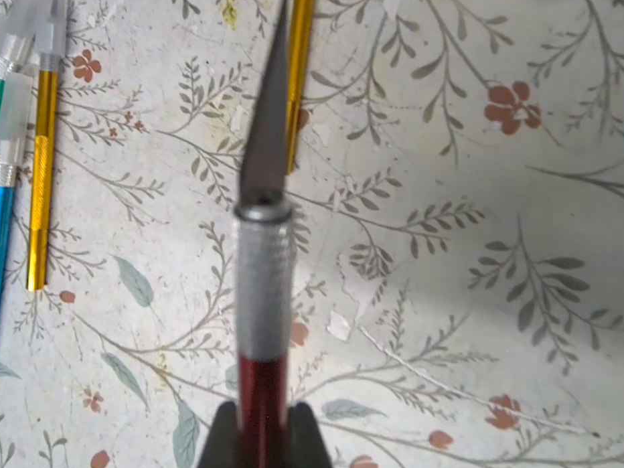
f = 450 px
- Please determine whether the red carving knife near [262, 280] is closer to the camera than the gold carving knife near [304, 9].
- yes
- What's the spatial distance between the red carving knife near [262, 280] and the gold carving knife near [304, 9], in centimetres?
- Around 12.8 cm.
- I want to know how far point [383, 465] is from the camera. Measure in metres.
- Its depth is about 0.191 m.
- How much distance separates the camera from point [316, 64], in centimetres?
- Estimated at 17.6 cm.
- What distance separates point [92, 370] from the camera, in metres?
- Maybe 0.205 m.
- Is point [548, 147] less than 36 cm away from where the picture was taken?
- yes
